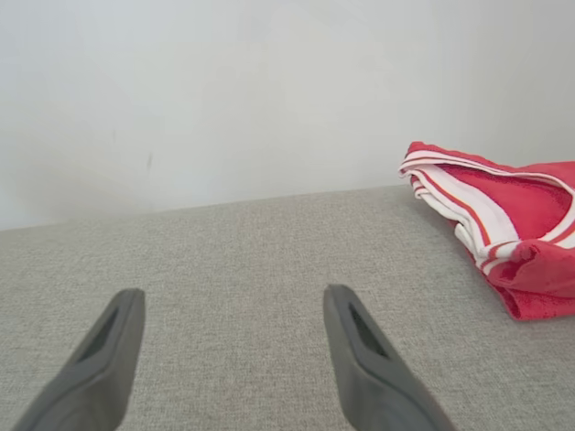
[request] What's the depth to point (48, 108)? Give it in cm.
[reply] 49.9
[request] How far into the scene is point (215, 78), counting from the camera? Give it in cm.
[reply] 49.8
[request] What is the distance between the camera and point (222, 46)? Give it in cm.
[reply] 48.6
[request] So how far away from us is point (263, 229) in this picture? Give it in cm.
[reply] 33.6
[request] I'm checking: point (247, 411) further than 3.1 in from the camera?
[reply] yes
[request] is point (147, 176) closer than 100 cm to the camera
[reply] yes
